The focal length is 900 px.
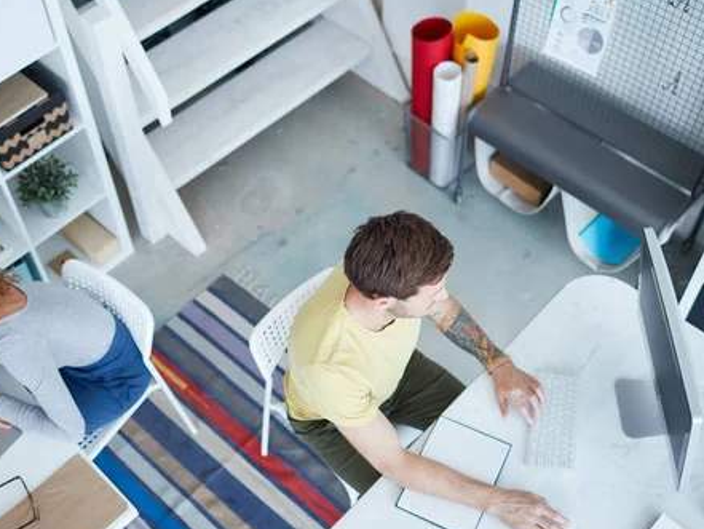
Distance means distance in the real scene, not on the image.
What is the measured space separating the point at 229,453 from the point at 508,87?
1623 mm

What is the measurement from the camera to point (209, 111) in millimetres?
3448

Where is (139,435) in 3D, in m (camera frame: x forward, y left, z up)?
(2.93, 0.70, -0.56)

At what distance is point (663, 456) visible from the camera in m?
2.06

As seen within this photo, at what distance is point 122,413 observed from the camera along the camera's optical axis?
8.04 feet

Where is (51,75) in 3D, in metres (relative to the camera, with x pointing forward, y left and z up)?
(2.82, 0.95, 0.60)

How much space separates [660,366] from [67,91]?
6.34 ft

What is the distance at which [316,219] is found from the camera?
3477 mm

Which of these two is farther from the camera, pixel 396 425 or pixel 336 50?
pixel 336 50

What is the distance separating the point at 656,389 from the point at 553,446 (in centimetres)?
26

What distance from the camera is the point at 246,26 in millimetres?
3361

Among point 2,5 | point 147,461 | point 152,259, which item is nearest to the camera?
point 2,5

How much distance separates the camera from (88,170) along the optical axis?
315cm

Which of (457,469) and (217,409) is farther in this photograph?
(217,409)

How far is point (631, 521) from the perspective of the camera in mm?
1960

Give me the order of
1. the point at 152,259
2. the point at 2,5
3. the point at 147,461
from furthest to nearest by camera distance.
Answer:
the point at 152,259 → the point at 147,461 → the point at 2,5

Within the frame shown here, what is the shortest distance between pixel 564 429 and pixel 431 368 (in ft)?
1.57

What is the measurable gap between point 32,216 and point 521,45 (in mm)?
1860

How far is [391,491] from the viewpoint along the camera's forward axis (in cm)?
200

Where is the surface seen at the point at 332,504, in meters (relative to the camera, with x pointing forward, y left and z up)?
(2.77, 0.06, -0.74)

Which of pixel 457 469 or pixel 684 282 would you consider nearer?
pixel 457 469

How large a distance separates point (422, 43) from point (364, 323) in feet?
4.76

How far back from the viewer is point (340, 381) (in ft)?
6.33
